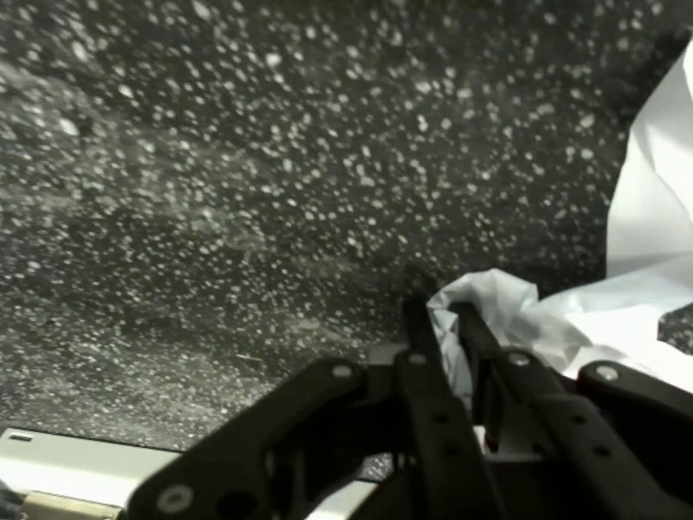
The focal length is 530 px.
the paper scrap at (658,284) depth from viewpoint: 142 mm
distance between the paper scrap at (658,284) and pixel (541,397): 64 mm
farthest of pixel (48,187) and the white bar at (74,465): the white bar at (74,465)
